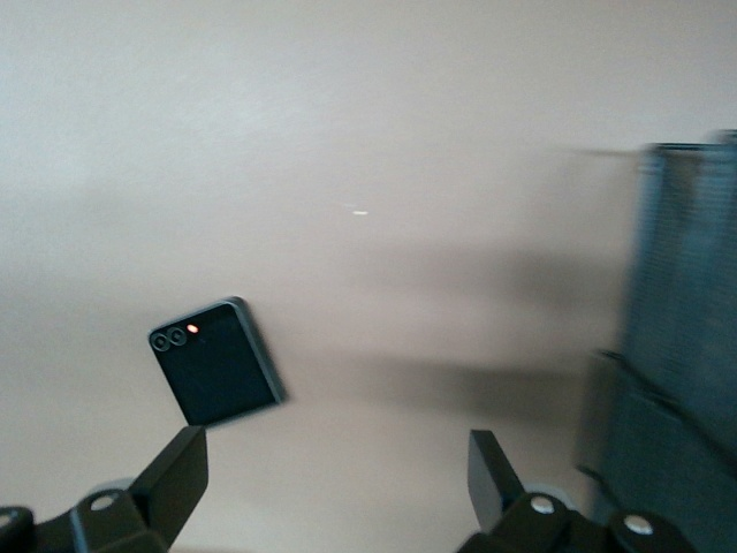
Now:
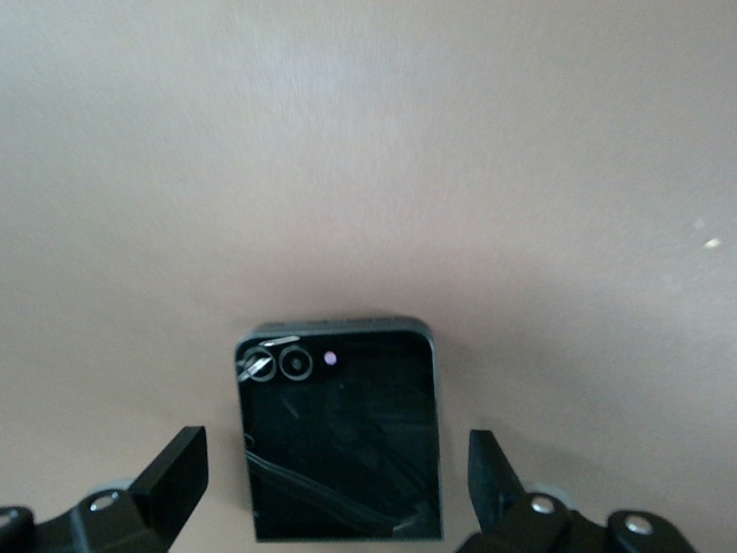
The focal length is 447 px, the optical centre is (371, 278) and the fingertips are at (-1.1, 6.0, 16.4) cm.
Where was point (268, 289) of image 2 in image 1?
[153, 301]
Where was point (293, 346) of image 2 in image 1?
[172, 327]
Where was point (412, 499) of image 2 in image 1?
[255, 385]
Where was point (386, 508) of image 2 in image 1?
[249, 394]
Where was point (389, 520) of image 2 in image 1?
[249, 399]
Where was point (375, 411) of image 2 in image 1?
[223, 349]
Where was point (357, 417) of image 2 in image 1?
[214, 354]
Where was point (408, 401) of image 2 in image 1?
[235, 339]
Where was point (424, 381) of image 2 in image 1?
[238, 326]
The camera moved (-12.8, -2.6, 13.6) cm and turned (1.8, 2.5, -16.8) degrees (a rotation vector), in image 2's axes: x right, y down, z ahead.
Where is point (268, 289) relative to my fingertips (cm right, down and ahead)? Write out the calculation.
Same point in image 1: (153, 301)
Lens distortion: small
Corrected for the turn = (153, 301) rotated by (-1.8, -2.5, 16.8) degrees = (129, 247)
Disparity in x = 129 - 268 = -139 px
Pixels from centre = 129 - 371 = -242 px
Depth = (focal length × move right - pixels from centre × move ahead) / disparity = (447 × (-12.8) - (-242) × 13.6) / (-139) = (-5721.6 - (-3291.2)) / (-139) = -2430.4 / (-139) = 17.5 cm
Right of the camera = (x - centre x) × depth / focal length = (268 - 371) × 17.5 / 447 = -4.0 cm
Down from the camera = (y - centre y) × depth / focal length = (289 - 278) × 17.5 / 447 = 0.4 cm
From the fingertips = (right, down, depth) - fingertips = (-4.0, 0.4, 17.5) - (-1.1, 6.0, 16.4) = (-2.9, -5.6, 1.1) cm
Would closing now pinch that exact spot? no
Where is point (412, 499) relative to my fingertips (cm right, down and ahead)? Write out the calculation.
Same point in image 1: (255, 385)
Lens distortion: small
Corrected for the turn = (255, 385) rotated by (-1.8, -2.5, 16.8) degrees = (205, 359)
Disparity in x = 205 - 412 = -207 px
Pixels from centre = 205 - 371 = -166 px
Depth = (focal length × move right - pixels from centre × move ahead) / disparity = (447 × (-12.8) - (-166) × 13.6) / (-207) = (-5721.6 - (-2257.6)) / (-207) = -3464 / (-207) = 16.7 cm
Right of the camera = (x - centre x) × depth / focal length = (412 - 371) × 16.7 / 447 = 1.5 cm
Down from the camera = (y - centre y) × depth / focal length = (499 - 278) × 16.7 / 447 = 8.3 cm
From the fingertips = (right, down, depth) - fingertips = (1.5, 8.3, 16.7) - (-1.1, 6.0, 16.4) = (2.6, 2.3, 0.3) cm
Would closing now pinch that exact spot? no
